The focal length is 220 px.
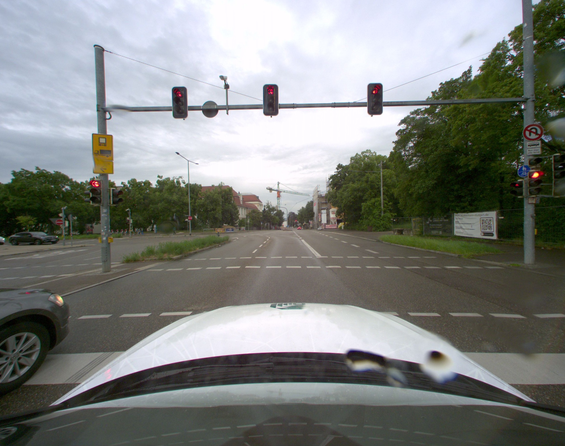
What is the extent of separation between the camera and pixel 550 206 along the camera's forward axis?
1047 centimetres

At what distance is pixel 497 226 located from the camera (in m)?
13.1

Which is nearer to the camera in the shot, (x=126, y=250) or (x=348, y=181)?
(x=126, y=250)

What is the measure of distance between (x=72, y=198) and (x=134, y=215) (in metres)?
14.4

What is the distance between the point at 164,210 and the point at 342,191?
138ft

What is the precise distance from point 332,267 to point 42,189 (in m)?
57.9

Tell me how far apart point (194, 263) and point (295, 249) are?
558 cm

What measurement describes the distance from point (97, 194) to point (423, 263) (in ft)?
240

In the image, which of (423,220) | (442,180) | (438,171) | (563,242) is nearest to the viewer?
(563,242)

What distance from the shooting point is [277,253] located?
11094mm

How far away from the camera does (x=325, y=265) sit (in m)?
7.62

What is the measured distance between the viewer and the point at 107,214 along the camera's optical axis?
152ft

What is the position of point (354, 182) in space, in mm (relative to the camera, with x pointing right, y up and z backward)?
(15246, 8516, -45035)

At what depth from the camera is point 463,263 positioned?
8.05 meters

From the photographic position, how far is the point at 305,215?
7774cm

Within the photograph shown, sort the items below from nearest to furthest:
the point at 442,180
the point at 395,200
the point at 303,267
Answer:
the point at 303,267, the point at 442,180, the point at 395,200

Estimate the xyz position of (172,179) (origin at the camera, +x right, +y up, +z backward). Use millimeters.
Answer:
(-25952, 10155, -51160)

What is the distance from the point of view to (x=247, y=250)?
12.6 metres

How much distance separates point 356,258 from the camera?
9042mm

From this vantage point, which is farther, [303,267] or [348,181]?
[348,181]

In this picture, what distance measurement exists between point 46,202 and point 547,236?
70.6 m

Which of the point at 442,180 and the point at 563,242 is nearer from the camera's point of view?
the point at 563,242

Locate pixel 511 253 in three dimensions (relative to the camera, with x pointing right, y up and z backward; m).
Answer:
(9.97, -1.33, -9.23)
